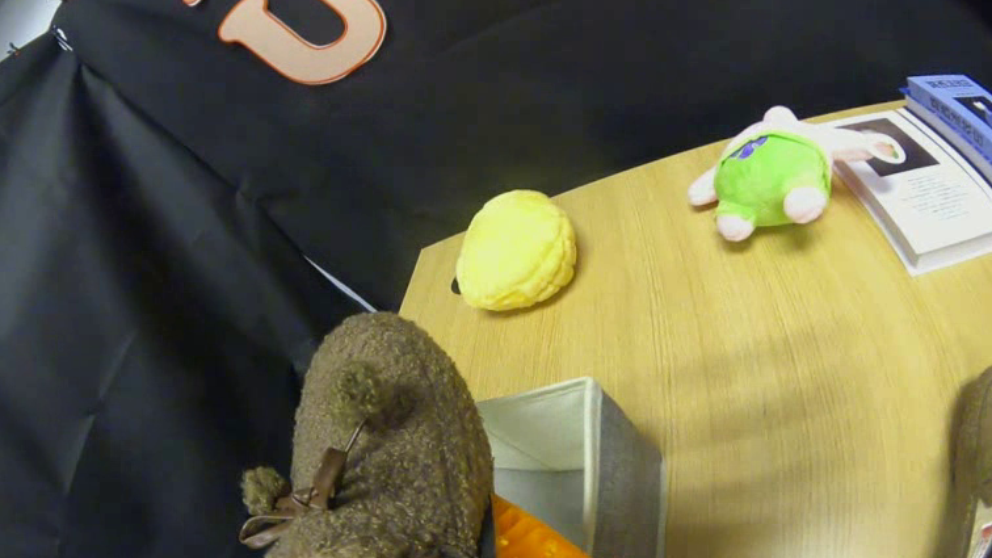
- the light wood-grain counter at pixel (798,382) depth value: 11.4 in
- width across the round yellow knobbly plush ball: 5.8 in
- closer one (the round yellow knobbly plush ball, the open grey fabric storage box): the open grey fabric storage box
